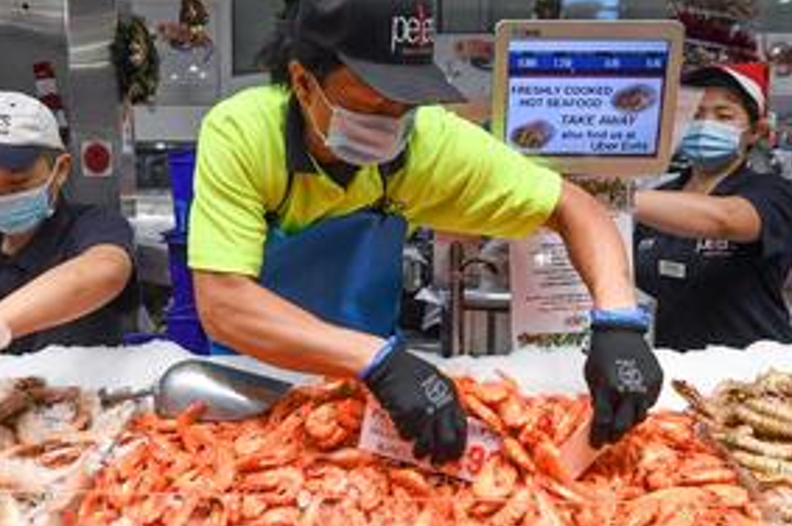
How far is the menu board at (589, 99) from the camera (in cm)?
230.7
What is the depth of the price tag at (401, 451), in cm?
178.1
